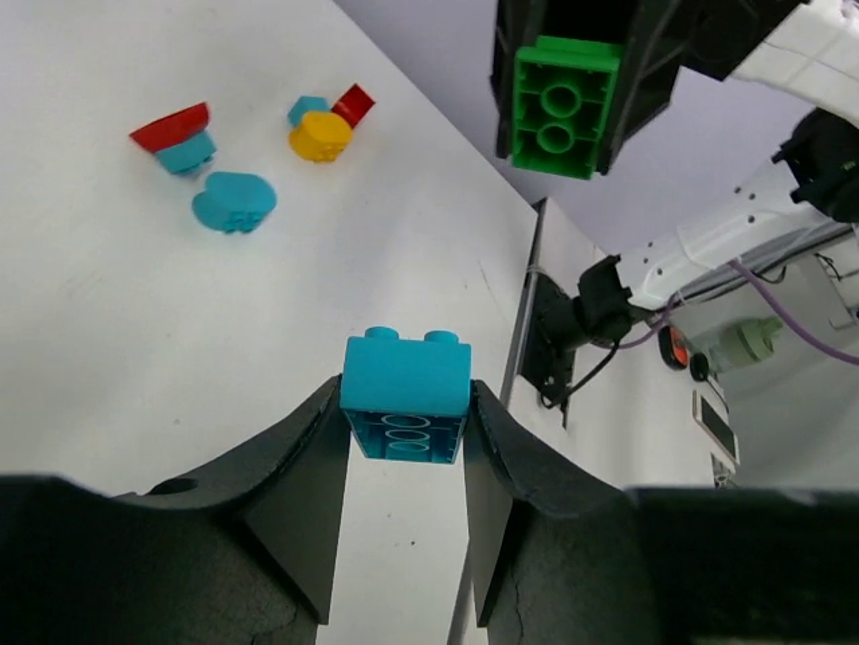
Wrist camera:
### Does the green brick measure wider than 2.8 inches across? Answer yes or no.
no

